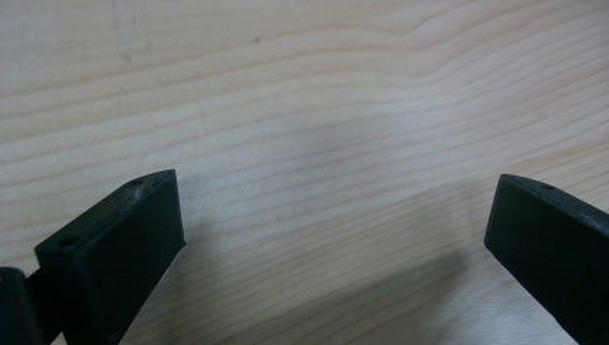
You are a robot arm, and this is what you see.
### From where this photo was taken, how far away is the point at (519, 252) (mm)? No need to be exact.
77

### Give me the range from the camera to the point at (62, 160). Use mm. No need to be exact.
111

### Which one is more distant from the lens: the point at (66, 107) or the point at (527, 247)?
point at (66, 107)

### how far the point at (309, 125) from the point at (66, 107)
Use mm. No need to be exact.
95

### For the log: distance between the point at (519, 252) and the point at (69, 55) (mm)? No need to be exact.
176

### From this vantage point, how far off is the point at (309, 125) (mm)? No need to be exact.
120

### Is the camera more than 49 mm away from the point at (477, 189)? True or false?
True.

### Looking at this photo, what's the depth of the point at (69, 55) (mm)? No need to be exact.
131

